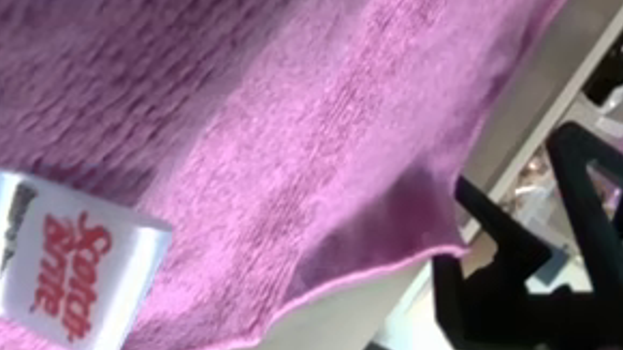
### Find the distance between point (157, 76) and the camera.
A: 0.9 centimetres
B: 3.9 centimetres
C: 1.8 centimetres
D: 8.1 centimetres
D

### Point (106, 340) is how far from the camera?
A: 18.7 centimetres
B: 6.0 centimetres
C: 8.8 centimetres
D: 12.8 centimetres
C

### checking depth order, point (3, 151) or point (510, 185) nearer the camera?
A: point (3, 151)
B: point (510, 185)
A

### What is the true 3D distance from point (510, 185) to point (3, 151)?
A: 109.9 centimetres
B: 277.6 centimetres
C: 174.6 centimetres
A

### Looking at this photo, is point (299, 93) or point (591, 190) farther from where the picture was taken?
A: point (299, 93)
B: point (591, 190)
B

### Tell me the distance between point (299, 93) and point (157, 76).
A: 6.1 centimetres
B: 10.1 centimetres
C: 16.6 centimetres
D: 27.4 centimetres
A

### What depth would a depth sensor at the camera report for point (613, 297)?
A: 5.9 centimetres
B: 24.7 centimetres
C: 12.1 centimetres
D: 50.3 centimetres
B

